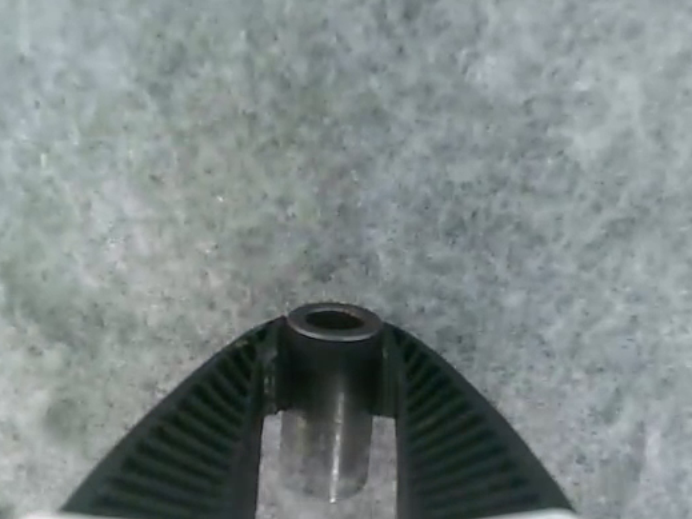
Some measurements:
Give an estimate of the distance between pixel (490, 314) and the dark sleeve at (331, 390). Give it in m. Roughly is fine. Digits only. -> 0.04
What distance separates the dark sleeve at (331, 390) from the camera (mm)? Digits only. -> 112
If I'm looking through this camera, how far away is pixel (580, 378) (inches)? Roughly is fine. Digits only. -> 5
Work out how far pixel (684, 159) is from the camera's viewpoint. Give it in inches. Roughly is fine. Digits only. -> 5
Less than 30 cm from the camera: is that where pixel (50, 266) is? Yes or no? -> yes
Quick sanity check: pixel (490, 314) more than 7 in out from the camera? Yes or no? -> no
